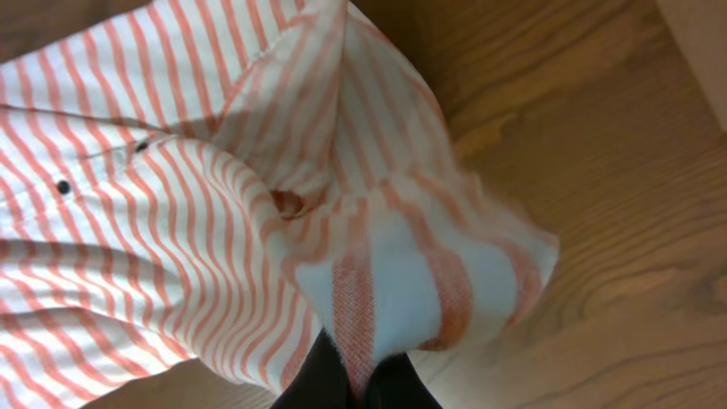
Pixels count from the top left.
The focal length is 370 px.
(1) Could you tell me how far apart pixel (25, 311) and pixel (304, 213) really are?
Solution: 27.8 cm.
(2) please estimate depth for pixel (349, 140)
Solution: 32.7 cm.
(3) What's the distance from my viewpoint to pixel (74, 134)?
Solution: 33.2 cm.
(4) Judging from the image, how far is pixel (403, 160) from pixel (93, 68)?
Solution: 29.4 cm.
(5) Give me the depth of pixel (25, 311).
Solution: 34.0 cm.
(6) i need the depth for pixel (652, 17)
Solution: 32.5 cm.
